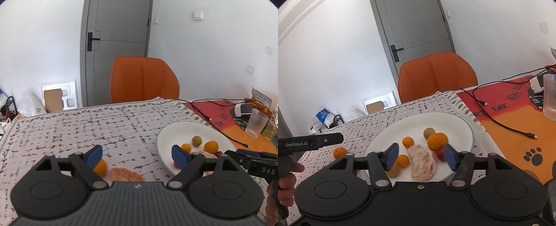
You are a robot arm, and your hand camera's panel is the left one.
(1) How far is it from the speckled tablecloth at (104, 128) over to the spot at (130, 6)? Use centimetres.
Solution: roughly 165.5 centimetres
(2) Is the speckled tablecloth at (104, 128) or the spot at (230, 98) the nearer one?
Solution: the speckled tablecloth at (104, 128)
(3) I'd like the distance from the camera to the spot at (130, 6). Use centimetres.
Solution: 119.7 centimetres, roughly.
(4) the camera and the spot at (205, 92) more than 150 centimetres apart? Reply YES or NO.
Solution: NO
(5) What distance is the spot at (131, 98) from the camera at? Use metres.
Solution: The depth is 0.735 metres.
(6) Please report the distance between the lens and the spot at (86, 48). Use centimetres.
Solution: 127.7 centimetres or so.
